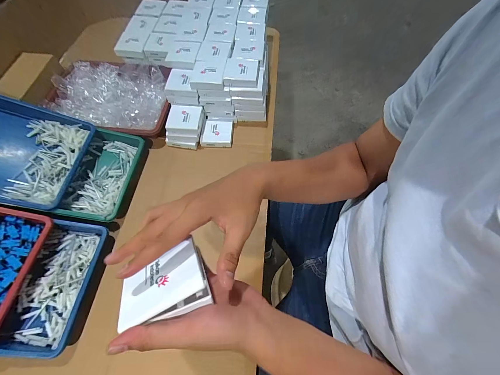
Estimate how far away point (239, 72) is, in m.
0.596
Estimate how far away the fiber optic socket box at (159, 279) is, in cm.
24.3
